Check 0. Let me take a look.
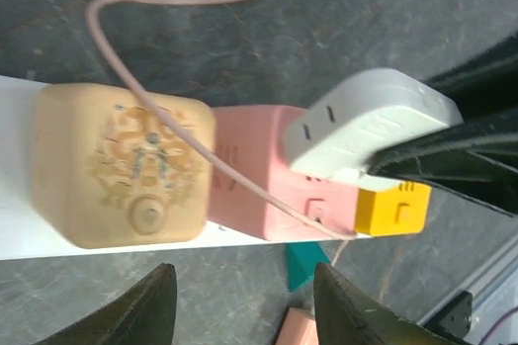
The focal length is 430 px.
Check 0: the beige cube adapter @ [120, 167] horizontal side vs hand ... left
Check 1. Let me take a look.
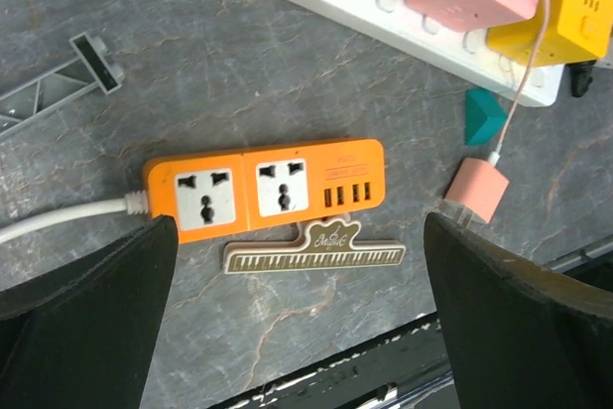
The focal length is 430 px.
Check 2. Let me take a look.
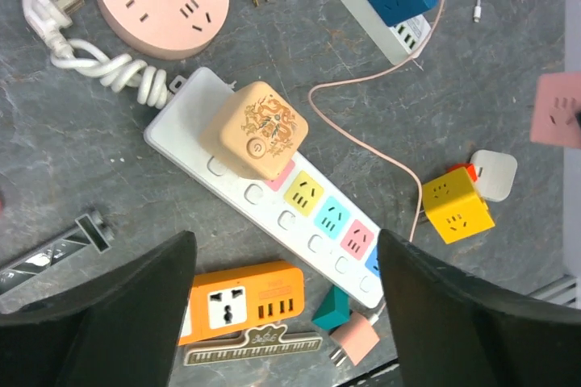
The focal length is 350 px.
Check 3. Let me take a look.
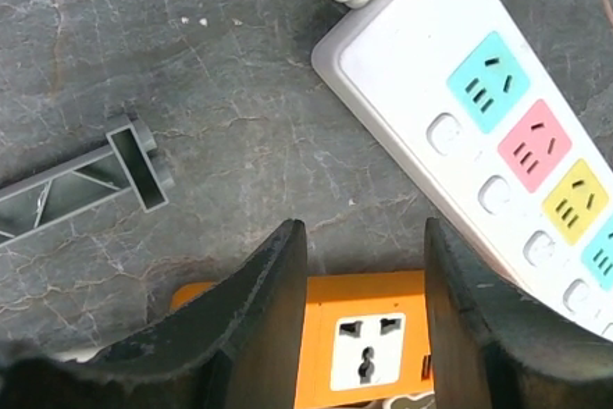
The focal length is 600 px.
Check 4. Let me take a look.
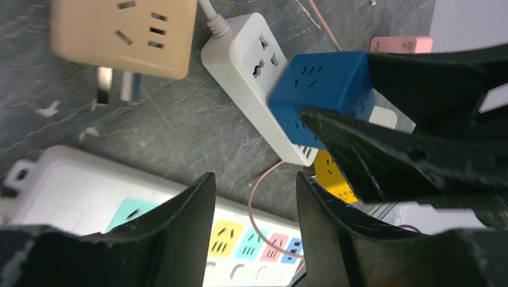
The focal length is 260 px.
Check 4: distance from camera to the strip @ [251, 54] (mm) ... 188
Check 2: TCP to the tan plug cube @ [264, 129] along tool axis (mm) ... 115
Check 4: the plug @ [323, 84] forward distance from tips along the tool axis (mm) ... 71
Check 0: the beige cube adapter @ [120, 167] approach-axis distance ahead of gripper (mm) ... 26
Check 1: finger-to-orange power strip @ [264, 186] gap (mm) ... 121
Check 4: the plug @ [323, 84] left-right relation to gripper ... right
